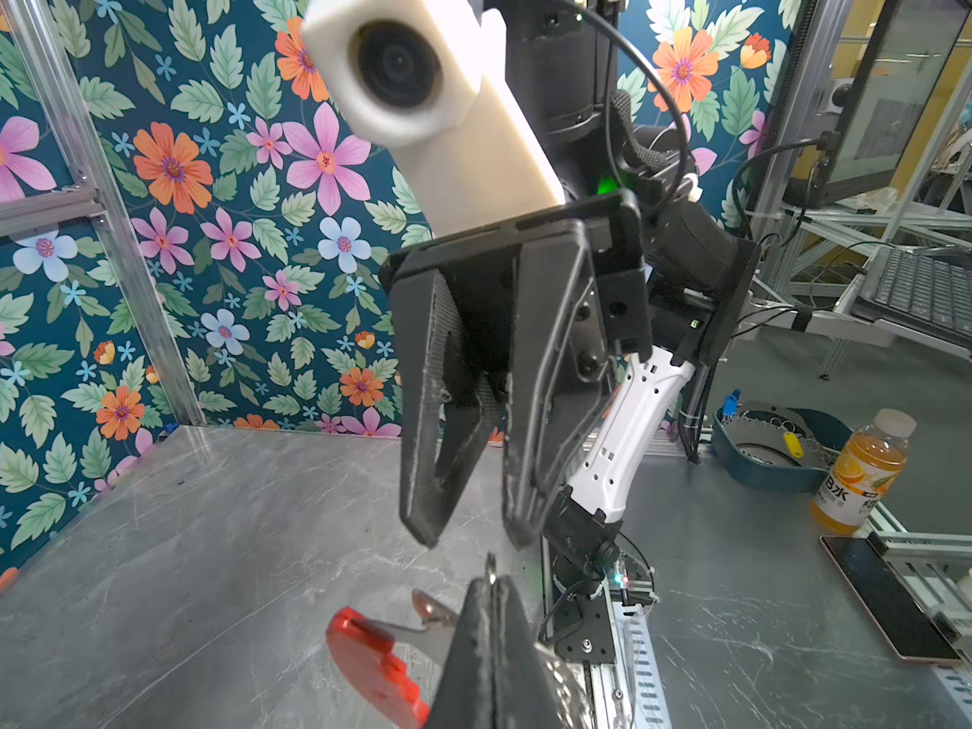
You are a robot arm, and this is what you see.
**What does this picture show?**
A black robot gripper on a jointed arm hangs over a grey marbled surface, with floral wallpaper behind it and a keyboard and a drink bottle off to the right.

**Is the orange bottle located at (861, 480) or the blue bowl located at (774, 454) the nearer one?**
the orange bottle

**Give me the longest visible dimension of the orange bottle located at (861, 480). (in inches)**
7.9 in

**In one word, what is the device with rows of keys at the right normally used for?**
Typing

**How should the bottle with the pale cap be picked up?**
Upright, with a gentle grip around its body.

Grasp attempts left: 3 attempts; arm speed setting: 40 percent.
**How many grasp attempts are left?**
There are 3 grasp attempts left.

